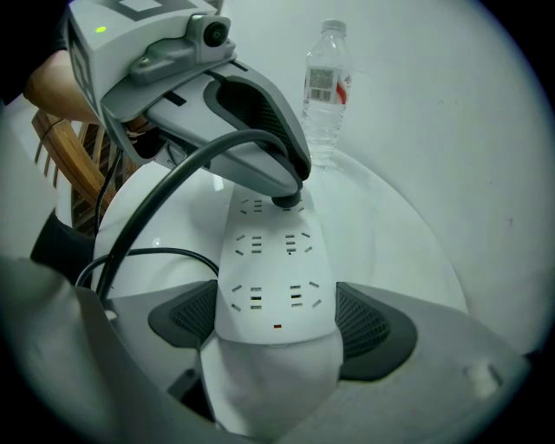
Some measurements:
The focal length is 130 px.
**Depth to the white power strip near (273, 261), please. No need to be exact.**
104 millimetres

**distance from the white power strip near (273, 261) to the surface at (328, 180)? No need to be exact.**
170 millimetres

**What's the distance from my viewpoint to the surface at (344, 146)? No need to be exact.**
276 millimetres

**which is deeper the surface at (374, 240) or the surface at (328, 180)**
the surface at (328, 180)

**Now determine: the surface at (389, 289) or the surface at (179, 212), which is farther from the camera?**
the surface at (179, 212)

**In terms of depth, which comes first from the camera: the surface at (317, 262) or the surface at (277, 327)?**
the surface at (277, 327)

**Kindly provide the distance between the surface at (317, 262) and the surface at (374, 240). No need to be exact.**
102 millimetres

